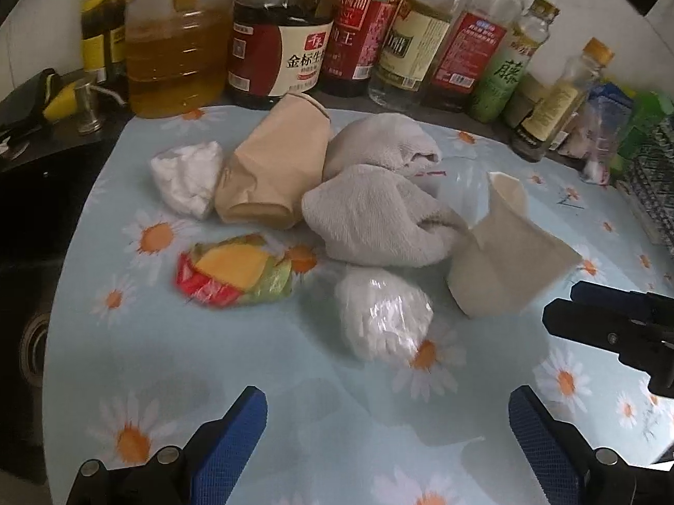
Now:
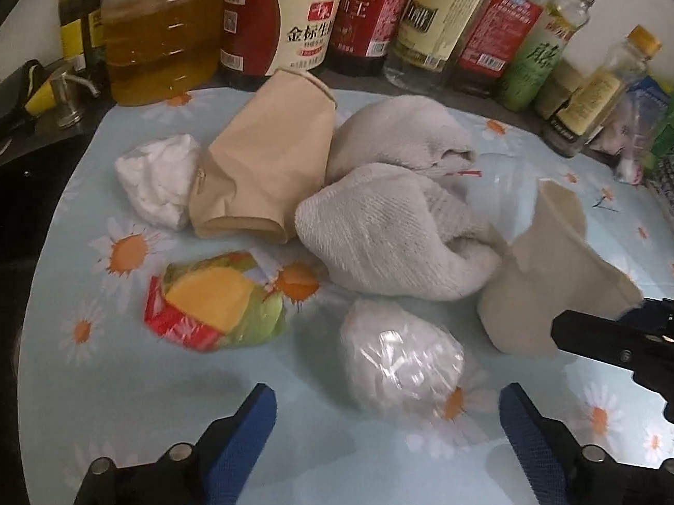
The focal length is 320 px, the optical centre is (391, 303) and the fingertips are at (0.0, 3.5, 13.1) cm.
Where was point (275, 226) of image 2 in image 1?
[285, 211]
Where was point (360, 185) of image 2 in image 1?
[350, 179]
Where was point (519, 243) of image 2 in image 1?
[479, 227]
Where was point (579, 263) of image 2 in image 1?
[525, 240]
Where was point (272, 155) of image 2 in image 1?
[283, 158]
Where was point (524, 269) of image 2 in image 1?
[482, 247]
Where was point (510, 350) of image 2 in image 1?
[475, 314]
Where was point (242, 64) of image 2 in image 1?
[248, 85]
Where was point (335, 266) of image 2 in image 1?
[332, 239]
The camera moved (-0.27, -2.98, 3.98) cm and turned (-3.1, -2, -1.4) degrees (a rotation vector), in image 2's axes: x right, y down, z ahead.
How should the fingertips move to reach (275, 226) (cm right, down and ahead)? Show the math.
Same point in image 1: (285, 211)
Lens distortion: too large to triangulate
Estimated depth ≈ 13.2 cm
Right of the camera ≈ -5.1 cm
Down from the camera ≈ -3.4 cm
From the fingertips = (right, down, depth) − fingertips = (-5.1, -3.4, 13.2) − (0.0, 3.5, 13.1) = (-5.1, -6.9, 0.1) cm
Is that point where the fingertips would close? no
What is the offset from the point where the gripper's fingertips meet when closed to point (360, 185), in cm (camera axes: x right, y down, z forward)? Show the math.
Same point in image 1: (350, 179)
Lens distortion: too large to triangulate
Estimated depth ≈ 12.0 cm
Right of the camera ≈ -1.2 cm
Down from the camera ≈ -4.7 cm
From the fingertips = (right, down, depth) − fingertips = (-1.2, -4.7, 12.0) − (0.0, 3.5, 13.1) = (-1.2, -8.2, -1.1) cm
Is that point where the fingertips would close? no
